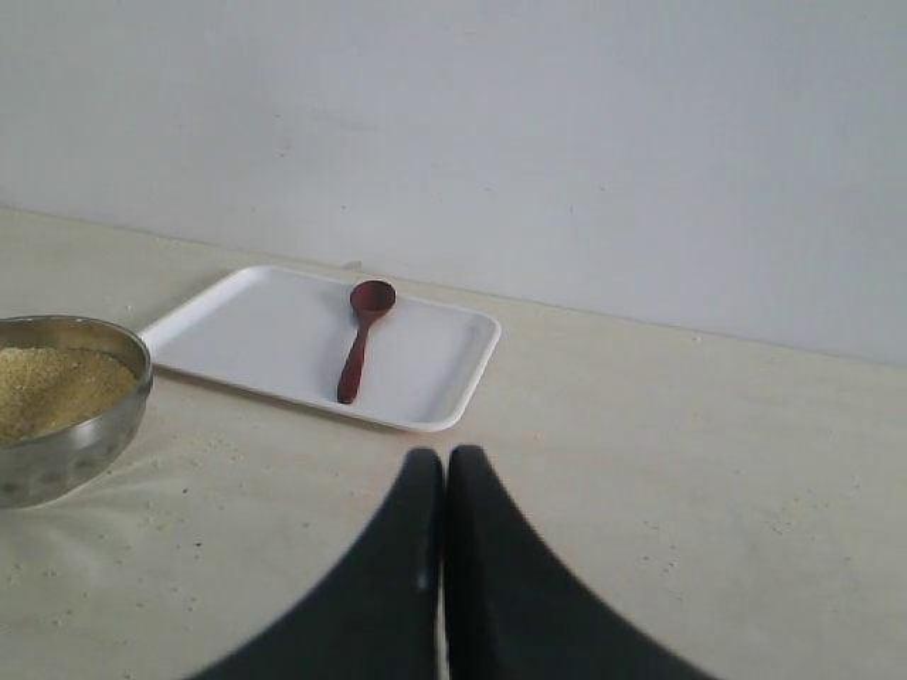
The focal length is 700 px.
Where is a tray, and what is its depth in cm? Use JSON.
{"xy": [424, 353], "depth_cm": 58.9}
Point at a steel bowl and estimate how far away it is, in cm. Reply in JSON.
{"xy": [57, 439], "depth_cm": 35.0}
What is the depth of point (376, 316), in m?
0.628
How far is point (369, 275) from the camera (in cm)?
72.3
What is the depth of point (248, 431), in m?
0.471
